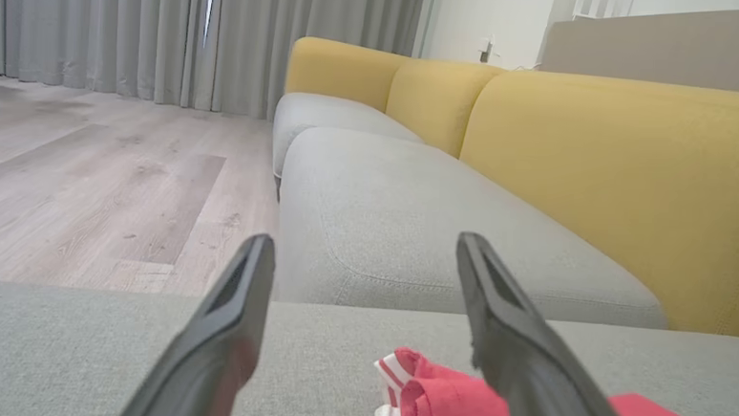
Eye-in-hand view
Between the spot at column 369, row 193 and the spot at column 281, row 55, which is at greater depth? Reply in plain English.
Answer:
Farther: the spot at column 281, row 55
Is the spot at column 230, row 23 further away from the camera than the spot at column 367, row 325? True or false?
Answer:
true
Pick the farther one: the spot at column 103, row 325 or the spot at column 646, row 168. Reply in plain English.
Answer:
The spot at column 646, row 168, by depth.
